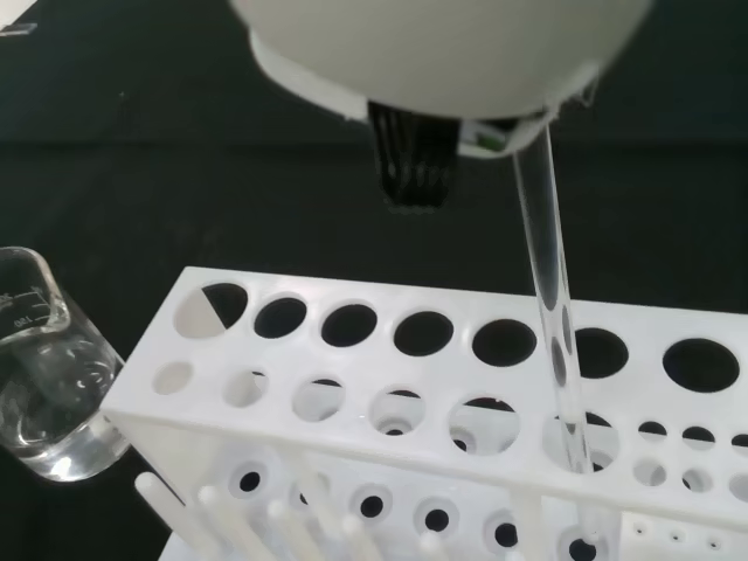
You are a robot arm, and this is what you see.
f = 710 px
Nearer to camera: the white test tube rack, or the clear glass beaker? Closer: the white test tube rack
